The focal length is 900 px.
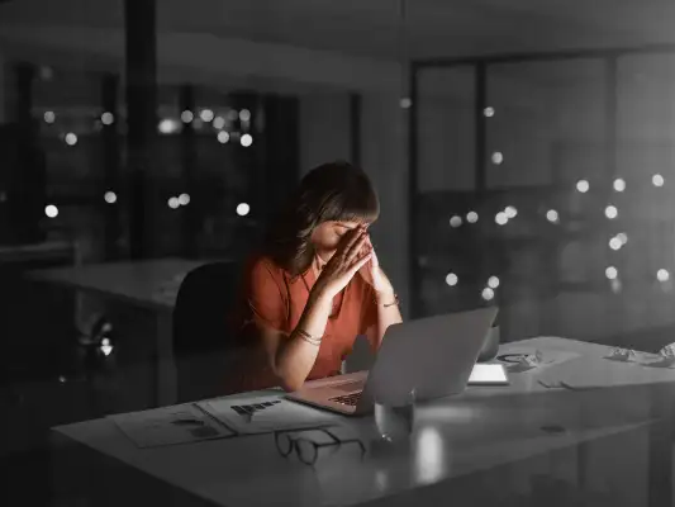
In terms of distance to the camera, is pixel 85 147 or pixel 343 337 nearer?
pixel 343 337

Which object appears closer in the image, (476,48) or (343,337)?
(343,337)

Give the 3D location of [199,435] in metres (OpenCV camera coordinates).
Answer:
(-0.22, 0.29, 1.41)

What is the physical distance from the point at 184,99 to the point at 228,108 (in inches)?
8.7

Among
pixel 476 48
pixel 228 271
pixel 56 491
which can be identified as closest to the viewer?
pixel 228 271

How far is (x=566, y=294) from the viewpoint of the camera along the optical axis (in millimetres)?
4498

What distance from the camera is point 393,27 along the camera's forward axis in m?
4.37

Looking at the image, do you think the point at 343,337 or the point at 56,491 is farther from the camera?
the point at 56,491

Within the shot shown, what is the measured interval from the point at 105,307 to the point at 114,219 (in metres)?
0.47

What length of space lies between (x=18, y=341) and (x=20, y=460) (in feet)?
1.91

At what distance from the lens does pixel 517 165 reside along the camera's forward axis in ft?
14.8

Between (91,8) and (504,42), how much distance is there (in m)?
2.00

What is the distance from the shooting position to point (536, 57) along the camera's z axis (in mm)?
4434

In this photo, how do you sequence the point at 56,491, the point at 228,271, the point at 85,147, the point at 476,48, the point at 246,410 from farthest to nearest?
1. the point at 476,48
2. the point at 85,147
3. the point at 56,491
4. the point at 228,271
5. the point at 246,410

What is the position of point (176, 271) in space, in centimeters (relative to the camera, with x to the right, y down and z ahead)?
(-54, 6, 302)

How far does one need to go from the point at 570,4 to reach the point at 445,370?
3231mm

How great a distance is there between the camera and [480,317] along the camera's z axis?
164 centimetres

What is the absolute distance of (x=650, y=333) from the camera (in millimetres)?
3984

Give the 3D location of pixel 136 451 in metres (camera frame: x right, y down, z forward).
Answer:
(-0.30, 0.30, 1.34)

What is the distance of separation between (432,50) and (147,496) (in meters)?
3.49

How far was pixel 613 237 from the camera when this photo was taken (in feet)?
14.8

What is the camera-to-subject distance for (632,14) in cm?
411

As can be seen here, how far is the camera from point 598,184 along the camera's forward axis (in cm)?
442
